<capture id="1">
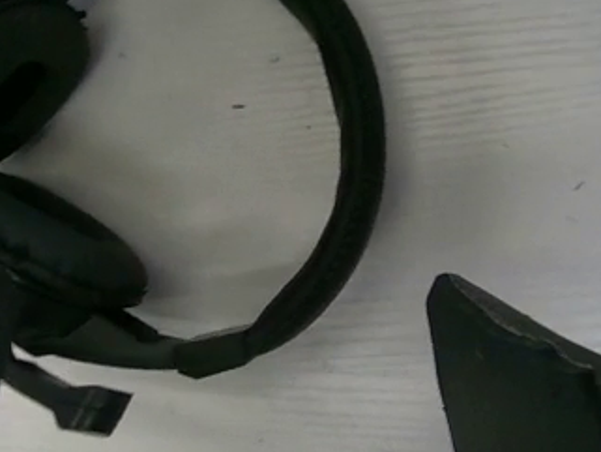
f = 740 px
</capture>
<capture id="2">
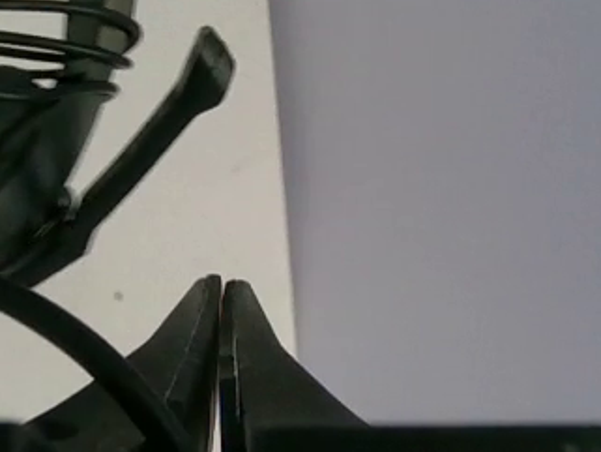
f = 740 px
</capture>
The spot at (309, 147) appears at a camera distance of 67 centimetres.
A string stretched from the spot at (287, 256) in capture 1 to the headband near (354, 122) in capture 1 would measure 6 centimetres.
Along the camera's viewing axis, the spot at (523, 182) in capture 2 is 58 centimetres out.
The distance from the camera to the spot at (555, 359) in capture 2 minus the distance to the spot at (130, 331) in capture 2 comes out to 8 centimetres.
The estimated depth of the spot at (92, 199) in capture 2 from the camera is 20 centimetres.
